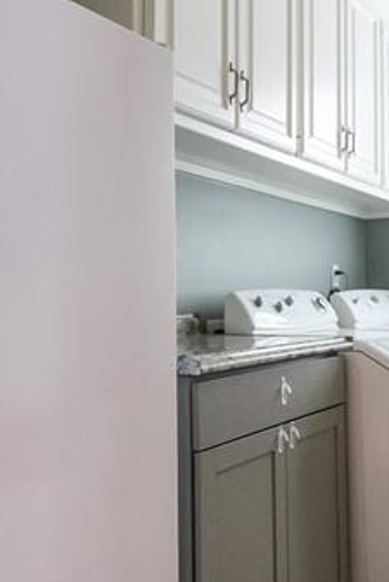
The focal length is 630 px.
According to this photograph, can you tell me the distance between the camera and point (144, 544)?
1016mm

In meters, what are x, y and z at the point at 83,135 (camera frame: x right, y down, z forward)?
(-0.16, -0.22, 0.95)

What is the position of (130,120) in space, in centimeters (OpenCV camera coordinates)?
(-10, -27, 103)

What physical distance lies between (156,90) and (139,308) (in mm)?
374

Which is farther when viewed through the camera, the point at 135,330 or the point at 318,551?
the point at 318,551

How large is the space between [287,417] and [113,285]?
2.45ft

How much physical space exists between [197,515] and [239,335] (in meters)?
0.78

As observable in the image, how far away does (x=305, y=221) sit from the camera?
285 cm

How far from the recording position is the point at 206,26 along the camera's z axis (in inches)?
66.7

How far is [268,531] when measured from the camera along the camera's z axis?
1467 millimetres

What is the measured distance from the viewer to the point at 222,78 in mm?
1746

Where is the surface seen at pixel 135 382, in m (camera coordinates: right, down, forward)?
(-0.09, 0.15, 1.02)

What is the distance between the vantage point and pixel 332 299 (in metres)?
2.61

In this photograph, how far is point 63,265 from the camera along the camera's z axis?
0.91 m

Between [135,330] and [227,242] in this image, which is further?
[227,242]

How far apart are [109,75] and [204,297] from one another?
4.24 ft

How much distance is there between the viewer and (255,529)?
1421mm

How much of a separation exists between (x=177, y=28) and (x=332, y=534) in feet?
4.65

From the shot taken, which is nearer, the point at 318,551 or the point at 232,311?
the point at 318,551

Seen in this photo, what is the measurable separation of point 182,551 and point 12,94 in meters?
0.92

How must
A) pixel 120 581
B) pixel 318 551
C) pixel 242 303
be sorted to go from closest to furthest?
pixel 120 581
pixel 318 551
pixel 242 303

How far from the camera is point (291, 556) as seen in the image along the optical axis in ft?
5.06

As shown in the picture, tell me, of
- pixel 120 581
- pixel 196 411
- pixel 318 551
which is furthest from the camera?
pixel 318 551
